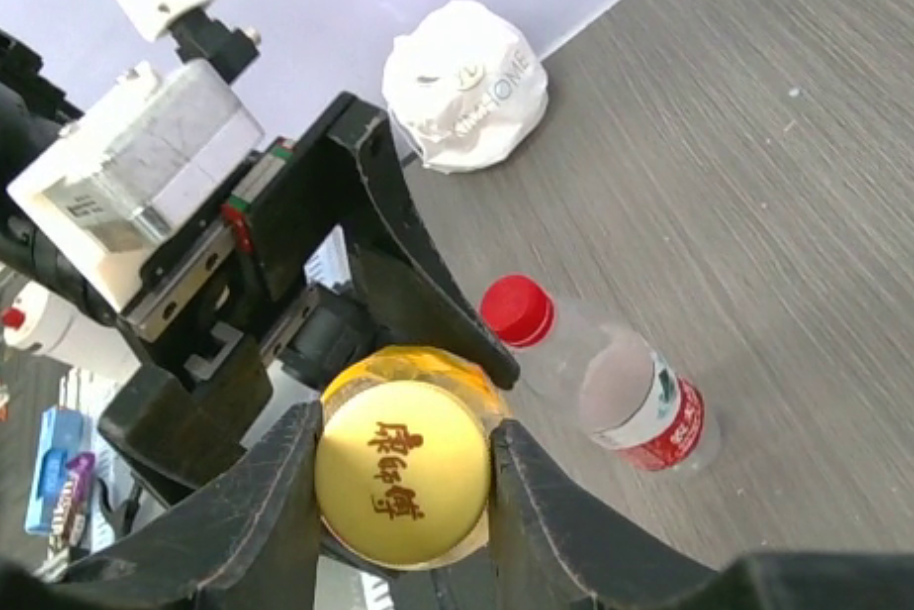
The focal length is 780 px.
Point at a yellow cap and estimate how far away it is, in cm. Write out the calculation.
Position in the image: (404, 450)
Opposite edges: (402, 383), (402, 567)
Size in pixels = 567 - 383 = 184 px
True size ≈ 3.0 cm
Distance = focal length · true size / size in pixels = 780 · 3.0 / 184 = 12.7 cm
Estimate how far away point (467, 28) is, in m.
0.689
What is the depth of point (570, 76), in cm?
73.3
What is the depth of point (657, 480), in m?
0.525
